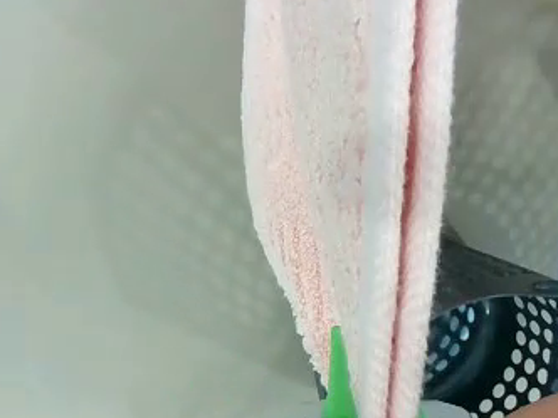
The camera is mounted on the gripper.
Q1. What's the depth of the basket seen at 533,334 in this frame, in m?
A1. 0.526 metres

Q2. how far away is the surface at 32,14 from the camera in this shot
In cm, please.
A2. 45.8 centimetres

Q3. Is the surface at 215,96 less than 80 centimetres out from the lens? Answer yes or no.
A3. yes

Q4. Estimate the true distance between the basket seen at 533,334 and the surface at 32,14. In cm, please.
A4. 52.7 centimetres

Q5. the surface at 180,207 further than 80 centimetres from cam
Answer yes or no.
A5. no

